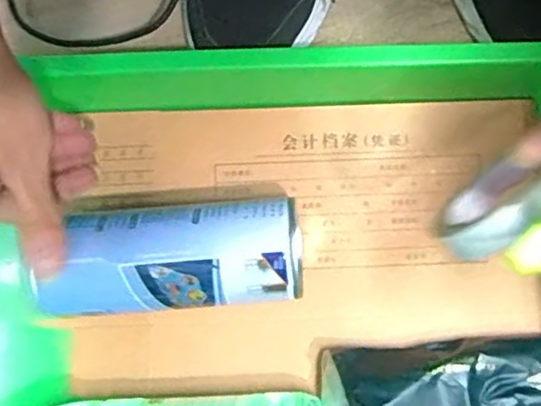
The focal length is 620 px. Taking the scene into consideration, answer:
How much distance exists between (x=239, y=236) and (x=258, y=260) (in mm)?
18

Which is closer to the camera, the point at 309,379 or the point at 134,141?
the point at 309,379

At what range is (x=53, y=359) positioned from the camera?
43.3cm

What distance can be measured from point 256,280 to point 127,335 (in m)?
0.112

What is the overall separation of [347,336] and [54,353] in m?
0.194

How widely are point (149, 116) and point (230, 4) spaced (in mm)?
97

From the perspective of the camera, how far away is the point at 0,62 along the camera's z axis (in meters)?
0.272

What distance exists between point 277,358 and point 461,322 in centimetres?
12.2

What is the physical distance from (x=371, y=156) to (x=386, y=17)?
117 mm

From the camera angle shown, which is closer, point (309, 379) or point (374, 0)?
point (309, 379)

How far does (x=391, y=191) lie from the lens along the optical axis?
16.56 inches

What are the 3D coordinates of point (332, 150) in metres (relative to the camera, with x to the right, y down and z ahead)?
(0.045, -0.038, 0.428)

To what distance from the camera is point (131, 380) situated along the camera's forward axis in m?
0.420

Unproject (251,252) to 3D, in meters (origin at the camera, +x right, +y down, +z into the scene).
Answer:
(-0.009, 0.027, 0.364)

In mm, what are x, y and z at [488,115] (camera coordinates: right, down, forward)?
(156, -63, 422)

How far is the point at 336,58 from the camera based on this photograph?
1.274ft

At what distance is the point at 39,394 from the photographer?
1.405 ft

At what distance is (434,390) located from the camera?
0.365 m

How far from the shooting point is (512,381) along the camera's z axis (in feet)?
1.201

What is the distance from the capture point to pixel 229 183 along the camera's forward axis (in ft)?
1.422
